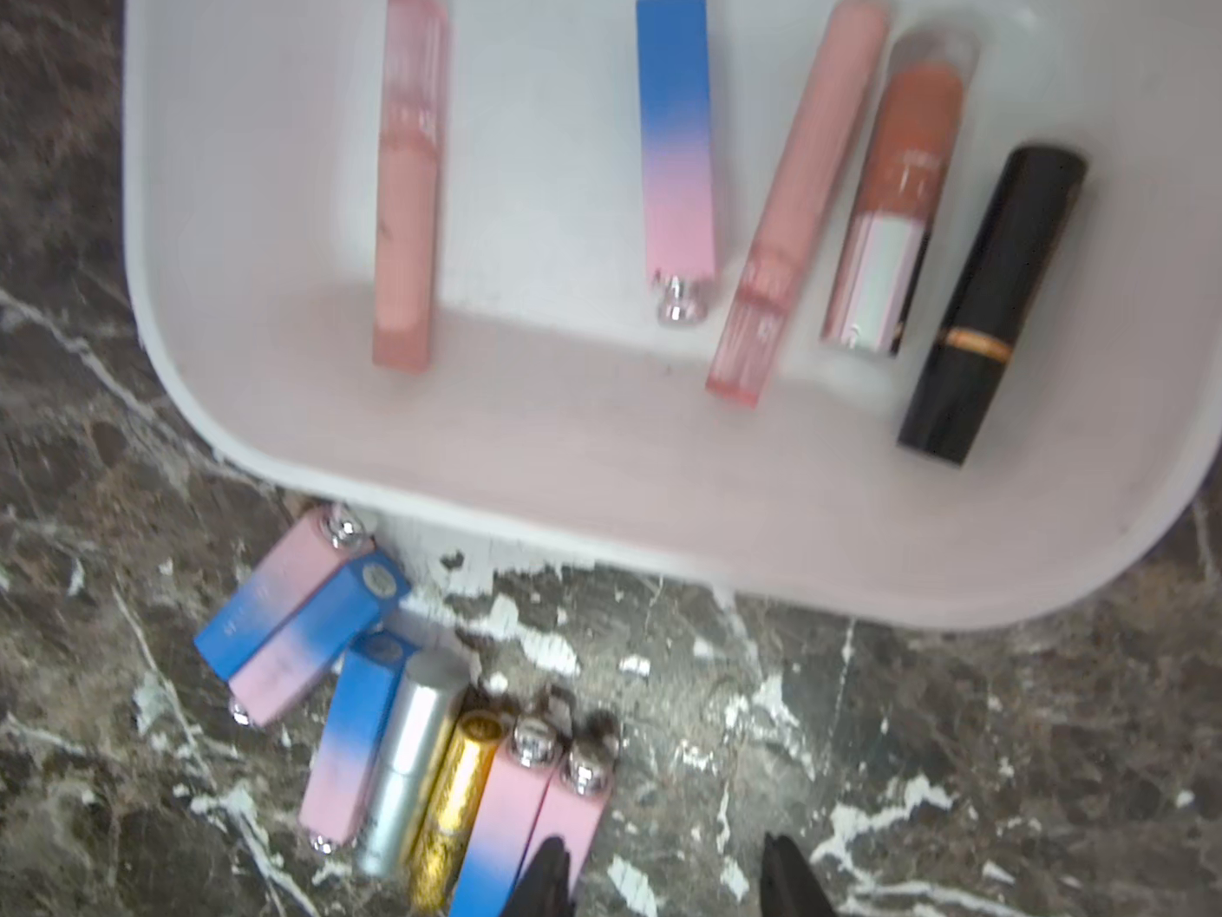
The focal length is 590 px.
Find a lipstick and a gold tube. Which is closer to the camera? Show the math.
Lipstick: pixel (1041, 180), depth ~ 14.8 cm
Gold tube: pixel (456, 795), depth ~ 20.6 cm
Compare the depths: 14.8 < 20.6
Closer to the camera: lipstick
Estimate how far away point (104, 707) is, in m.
0.249
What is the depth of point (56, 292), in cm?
22.7
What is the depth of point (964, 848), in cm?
19.5
